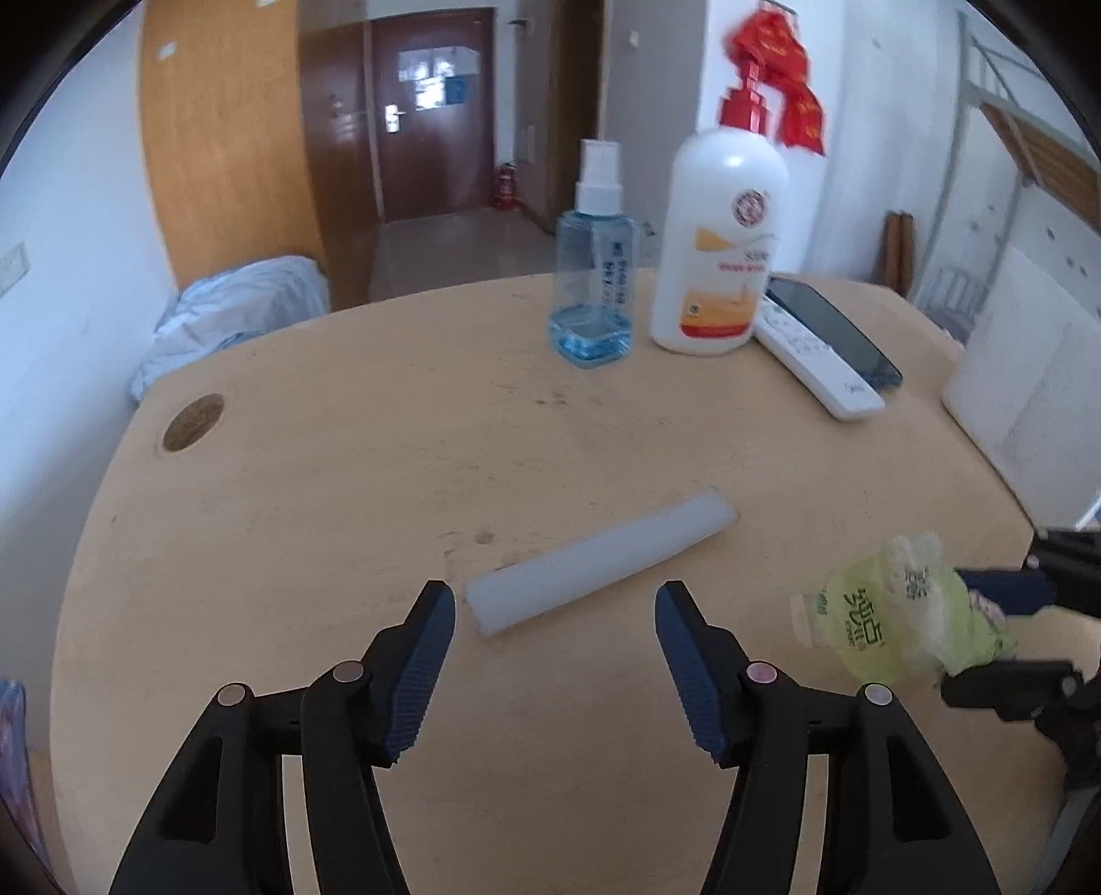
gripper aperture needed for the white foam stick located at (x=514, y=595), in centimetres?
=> 1.9
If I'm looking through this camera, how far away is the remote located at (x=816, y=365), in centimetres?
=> 22.5
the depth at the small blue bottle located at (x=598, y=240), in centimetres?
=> 18.9
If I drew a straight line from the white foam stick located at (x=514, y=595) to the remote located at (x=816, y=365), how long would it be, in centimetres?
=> 22.8
